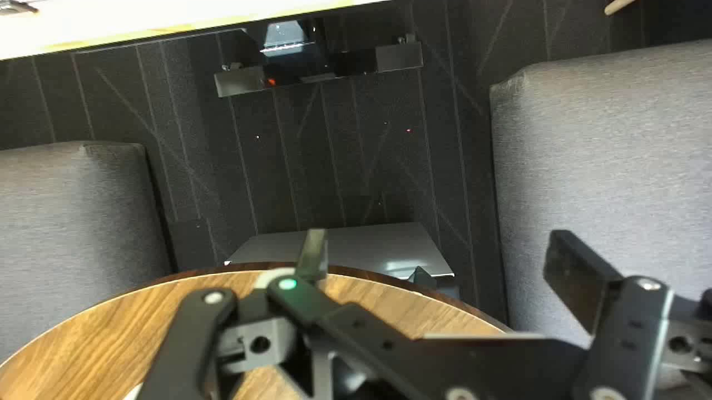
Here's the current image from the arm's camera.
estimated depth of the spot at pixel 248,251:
1.2 meters
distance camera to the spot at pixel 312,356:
0.1 meters
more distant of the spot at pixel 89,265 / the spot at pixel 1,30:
the spot at pixel 89,265
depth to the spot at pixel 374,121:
1.3 meters
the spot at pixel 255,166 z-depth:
1.4 meters
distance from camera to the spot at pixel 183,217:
1.4 meters
